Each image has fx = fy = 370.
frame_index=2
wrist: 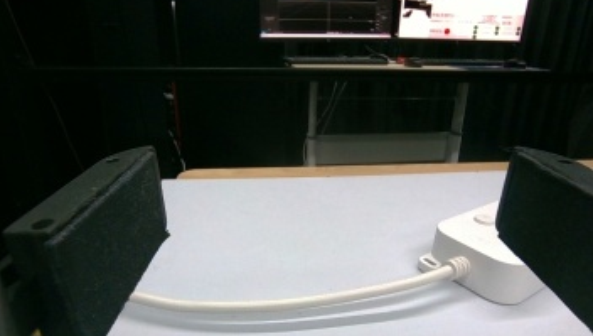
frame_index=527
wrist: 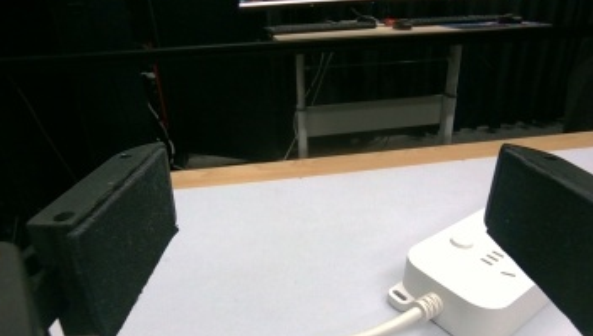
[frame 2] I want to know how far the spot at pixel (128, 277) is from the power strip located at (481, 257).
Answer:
~22 cm
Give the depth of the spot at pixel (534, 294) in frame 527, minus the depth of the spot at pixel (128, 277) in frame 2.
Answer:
13 cm
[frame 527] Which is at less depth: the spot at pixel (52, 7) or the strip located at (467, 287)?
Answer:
the strip located at (467, 287)
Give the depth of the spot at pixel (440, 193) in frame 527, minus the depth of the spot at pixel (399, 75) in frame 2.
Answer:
-84 cm
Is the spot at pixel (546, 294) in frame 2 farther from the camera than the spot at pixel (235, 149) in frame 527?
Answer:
no
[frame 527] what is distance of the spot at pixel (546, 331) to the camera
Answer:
~21 cm
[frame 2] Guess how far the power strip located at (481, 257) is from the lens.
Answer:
~23 cm
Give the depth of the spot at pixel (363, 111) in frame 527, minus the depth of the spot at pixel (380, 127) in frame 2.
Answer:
-40 cm
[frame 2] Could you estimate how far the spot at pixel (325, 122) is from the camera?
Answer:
~232 cm
